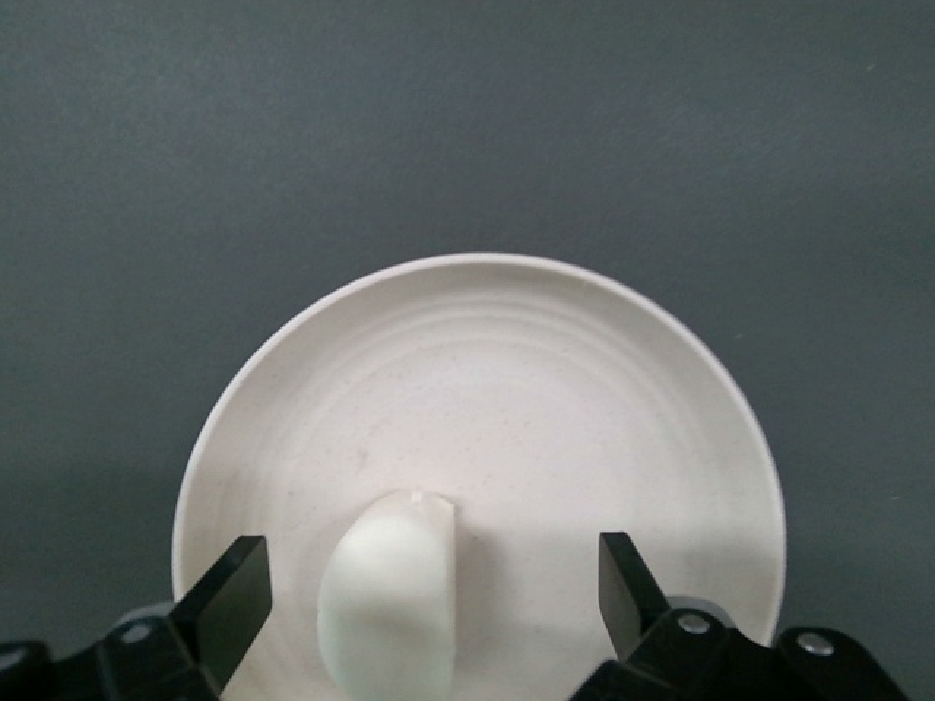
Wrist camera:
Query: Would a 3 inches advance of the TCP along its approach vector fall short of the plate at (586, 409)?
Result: No
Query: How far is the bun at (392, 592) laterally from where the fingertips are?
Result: 13 millimeters left
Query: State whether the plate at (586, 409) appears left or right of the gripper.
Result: Right
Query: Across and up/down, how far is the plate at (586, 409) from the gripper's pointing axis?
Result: 50 millimeters right; 41 millimeters up
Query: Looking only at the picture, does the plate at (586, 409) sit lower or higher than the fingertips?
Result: Higher
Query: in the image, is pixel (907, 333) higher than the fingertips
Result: Yes
